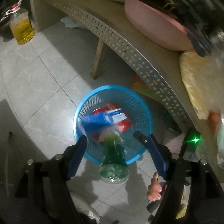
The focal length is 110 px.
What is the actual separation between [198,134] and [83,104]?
0.309 metres

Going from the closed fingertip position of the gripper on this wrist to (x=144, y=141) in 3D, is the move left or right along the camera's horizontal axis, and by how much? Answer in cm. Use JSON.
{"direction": "right", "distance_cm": 6.3}

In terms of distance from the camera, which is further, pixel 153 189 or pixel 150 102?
pixel 150 102

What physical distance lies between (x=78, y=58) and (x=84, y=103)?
15.00 inches

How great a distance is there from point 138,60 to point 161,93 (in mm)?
97

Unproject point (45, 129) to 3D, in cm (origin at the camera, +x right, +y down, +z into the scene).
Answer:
(-32.8, 8.8, 44.1)

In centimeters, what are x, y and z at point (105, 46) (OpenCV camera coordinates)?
(-2.5, -21.8, 30.4)

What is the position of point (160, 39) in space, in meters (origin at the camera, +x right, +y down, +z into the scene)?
(0.107, -0.163, 0.178)

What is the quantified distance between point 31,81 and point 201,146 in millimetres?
806

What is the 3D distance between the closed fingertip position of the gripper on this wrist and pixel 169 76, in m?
0.180

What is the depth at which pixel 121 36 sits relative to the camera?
0.628 ft

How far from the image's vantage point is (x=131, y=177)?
1.654ft

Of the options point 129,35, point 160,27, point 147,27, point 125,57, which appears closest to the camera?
point 160,27

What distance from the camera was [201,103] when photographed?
182 mm

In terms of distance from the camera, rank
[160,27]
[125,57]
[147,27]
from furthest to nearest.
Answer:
1. [125,57]
2. [147,27]
3. [160,27]

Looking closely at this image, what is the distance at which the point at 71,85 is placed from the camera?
50.5 cm

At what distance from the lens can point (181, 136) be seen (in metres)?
0.456

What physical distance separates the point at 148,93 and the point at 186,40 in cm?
32.6

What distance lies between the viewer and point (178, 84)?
0.205 m

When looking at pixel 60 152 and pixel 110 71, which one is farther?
pixel 110 71

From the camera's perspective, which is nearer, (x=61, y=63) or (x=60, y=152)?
(x=60, y=152)

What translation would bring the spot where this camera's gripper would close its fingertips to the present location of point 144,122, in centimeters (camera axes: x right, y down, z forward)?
(11.1, 0.6, 23.3)

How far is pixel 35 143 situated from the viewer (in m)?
0.415

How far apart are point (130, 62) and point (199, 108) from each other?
8.20 inches

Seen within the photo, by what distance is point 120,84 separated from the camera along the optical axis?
22.41 inches

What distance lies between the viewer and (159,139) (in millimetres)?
575

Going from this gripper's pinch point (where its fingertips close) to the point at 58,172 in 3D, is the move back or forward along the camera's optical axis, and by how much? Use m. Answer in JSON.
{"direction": "back", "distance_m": 0.074}
